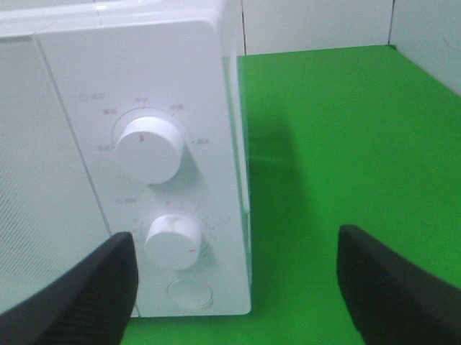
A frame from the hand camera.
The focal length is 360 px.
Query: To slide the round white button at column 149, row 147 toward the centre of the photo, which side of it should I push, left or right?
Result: left
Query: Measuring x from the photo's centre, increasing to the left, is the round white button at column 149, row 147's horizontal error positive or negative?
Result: positive
